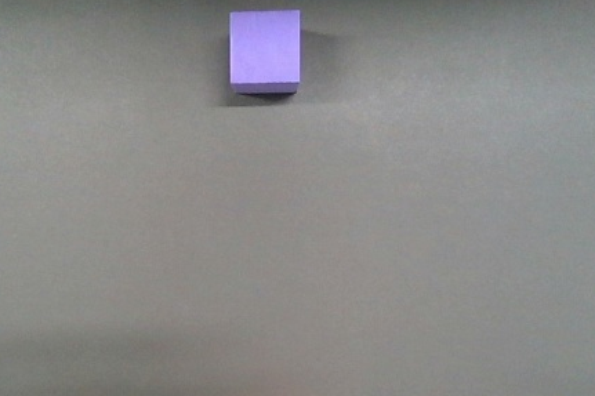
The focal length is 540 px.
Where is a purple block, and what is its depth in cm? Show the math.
Position in the image: (264, 36)
Endpoints: (231, 51), (300, 51)
Apparent size = 300 - 231 = 69 px
Actual size: about 6.0 cm
Depth = focal length * actual size / apparent size = 540 * 6.0 / 69 = 47.0 cm
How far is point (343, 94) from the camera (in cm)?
51.8
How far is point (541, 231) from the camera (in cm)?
53.0
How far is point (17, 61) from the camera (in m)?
0.532
